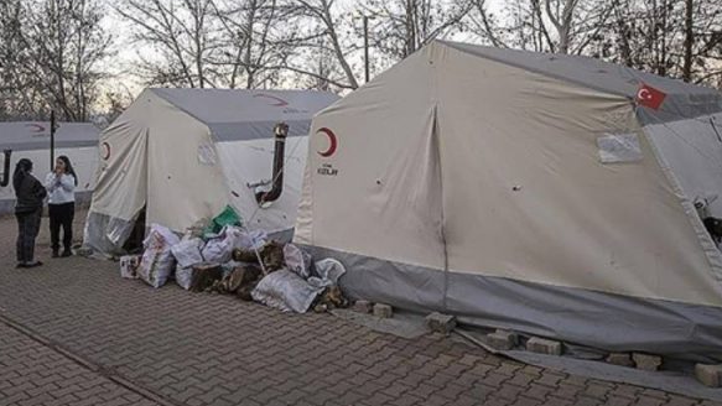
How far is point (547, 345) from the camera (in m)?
4.973
